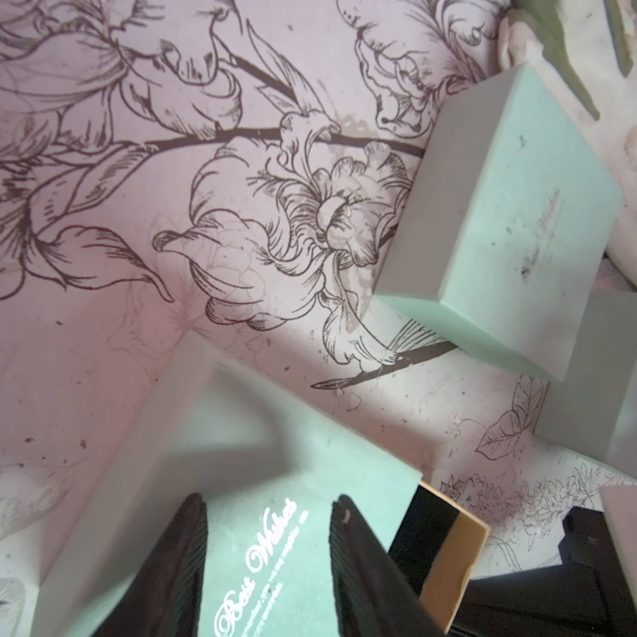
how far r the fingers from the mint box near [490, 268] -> Approximately 11.4 cm
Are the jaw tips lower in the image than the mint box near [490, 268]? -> Yes
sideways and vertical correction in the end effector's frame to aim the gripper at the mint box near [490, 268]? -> Right: 8.4 cm, then up: 4.1 cm
